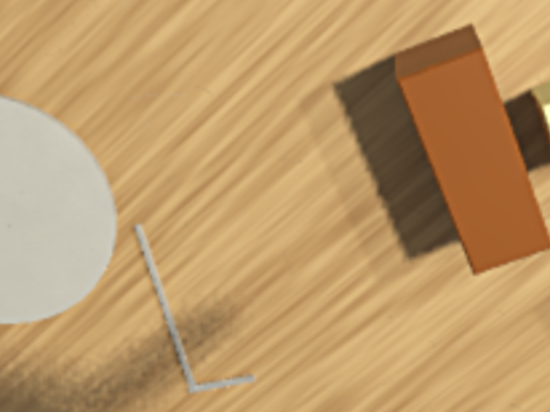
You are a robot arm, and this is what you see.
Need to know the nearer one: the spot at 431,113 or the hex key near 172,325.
spot at 431,113
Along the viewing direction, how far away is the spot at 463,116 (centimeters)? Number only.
33.2
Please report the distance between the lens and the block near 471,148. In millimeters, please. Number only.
336
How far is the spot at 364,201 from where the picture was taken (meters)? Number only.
0.400
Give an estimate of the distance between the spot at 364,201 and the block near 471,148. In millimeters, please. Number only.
75
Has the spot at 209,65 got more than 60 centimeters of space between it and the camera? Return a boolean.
false
